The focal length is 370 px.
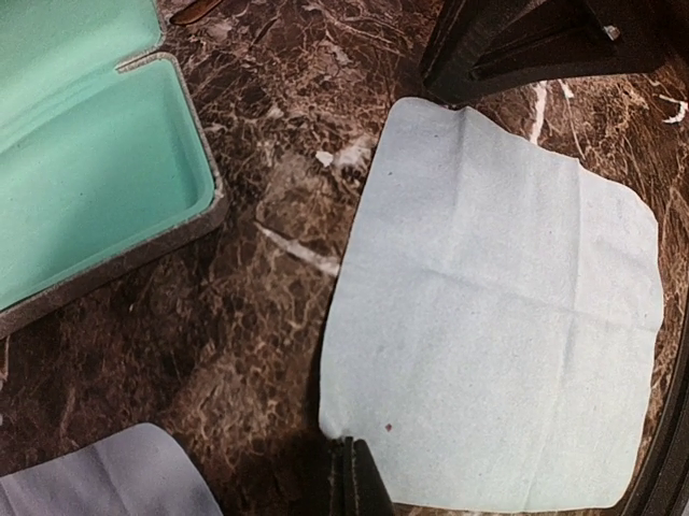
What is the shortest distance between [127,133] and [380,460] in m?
0.135

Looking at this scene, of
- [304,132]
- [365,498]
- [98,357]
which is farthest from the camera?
[304,132]

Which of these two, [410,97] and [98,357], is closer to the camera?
[98,357]

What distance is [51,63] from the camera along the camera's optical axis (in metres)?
0.082

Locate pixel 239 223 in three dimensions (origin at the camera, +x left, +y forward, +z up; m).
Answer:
(0.029, 0.109, 0.011)

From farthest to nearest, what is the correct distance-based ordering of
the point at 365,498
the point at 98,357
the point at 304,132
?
the point at 304,132 → the point at 98,357 → the point at 365,498

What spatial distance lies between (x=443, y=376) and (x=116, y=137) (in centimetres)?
13.5

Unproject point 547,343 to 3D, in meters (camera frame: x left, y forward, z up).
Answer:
(-0.072, 0.109, -0.028)

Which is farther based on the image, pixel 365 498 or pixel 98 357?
pixel 98 357

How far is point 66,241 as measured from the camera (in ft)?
0.328

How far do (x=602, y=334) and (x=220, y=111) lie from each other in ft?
0.528

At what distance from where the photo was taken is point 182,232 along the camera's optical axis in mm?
93

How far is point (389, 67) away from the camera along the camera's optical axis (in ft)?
0.422

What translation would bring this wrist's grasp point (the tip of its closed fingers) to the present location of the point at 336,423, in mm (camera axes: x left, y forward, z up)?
(2, 6, 7)

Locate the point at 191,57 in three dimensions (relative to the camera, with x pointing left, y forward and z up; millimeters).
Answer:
(56, 122, 79)

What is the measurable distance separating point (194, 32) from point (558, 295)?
6.83 inches

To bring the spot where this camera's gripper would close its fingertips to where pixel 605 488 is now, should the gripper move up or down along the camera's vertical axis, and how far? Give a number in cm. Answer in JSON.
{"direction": "down", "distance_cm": 3.5}

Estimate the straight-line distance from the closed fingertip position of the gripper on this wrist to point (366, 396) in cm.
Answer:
1.8

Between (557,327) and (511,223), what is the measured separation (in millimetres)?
40

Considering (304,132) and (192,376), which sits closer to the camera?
(192,376)

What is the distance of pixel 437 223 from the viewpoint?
0.377ft

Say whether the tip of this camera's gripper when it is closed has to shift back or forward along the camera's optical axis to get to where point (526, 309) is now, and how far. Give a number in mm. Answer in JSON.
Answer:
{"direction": "forward", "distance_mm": 19}

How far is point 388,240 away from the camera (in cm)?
11.2

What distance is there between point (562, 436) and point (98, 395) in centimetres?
15.4

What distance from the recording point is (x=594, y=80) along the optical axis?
0.143 meters

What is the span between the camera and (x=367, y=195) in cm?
11.5

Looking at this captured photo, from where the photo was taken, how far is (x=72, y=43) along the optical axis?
0.265 feet
